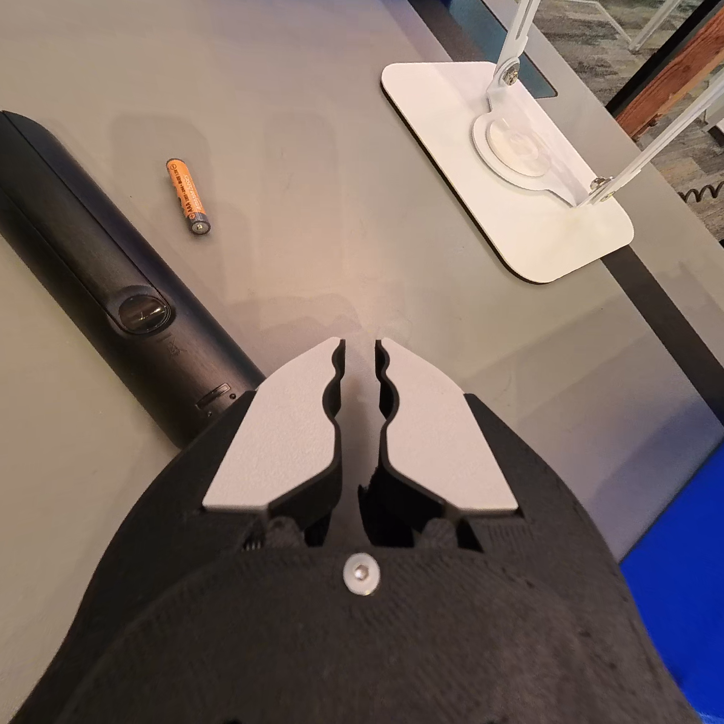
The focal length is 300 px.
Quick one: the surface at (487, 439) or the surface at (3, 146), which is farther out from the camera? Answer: The surface at (3, 146).
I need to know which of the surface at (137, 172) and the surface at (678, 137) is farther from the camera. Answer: The surface at (678, 137).
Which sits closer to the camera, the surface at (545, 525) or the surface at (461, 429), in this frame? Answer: The surface at (545, 525).
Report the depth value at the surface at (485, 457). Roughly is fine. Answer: Approx. 3 inches.
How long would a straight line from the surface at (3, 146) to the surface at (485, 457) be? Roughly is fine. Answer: Approx. 9 inches.
